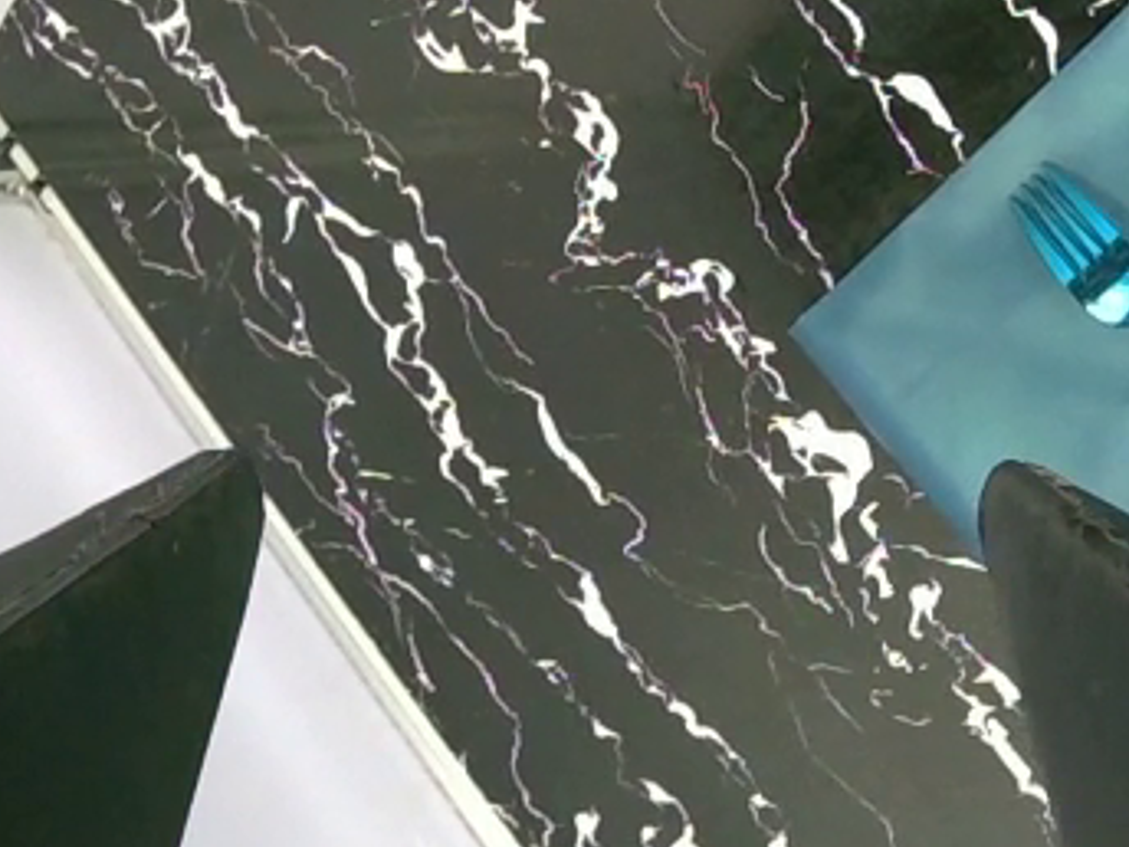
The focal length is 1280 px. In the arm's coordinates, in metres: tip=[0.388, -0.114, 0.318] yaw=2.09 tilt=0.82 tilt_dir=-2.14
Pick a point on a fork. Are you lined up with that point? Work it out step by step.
Fork: at (1071, 231)
Where the gripper would land, going straight down: (1036, 252)
Error right in the picture ≈ 0.010 m
Error up in the picture ≈ 0.008 m
Picture right, in the arm's axes = (cos(yaw), sin(yaw)) = (cos(2.09), sin(2.09)) = (-0.496, 0.868)
Picture up, in the arm's axes = (-sin(yaw), cos(yaw)) = (-0.868, -0.496)
Move = error right × picture right + error up × picture up = 0.010 × (-0.496, 0.868) + 0.008 × (-0.868, -0.496) = (-0.012, 0.005) m
Goal = tip + move = (0.388, -0.114) + (-0.012, 0.005) = (0.376, -0.109) m
Length of the move = √((-0.012)² + 0.005²) = 0.013 m
Lined up (within 0.02 m)? 0.013 < 0.02, so yes
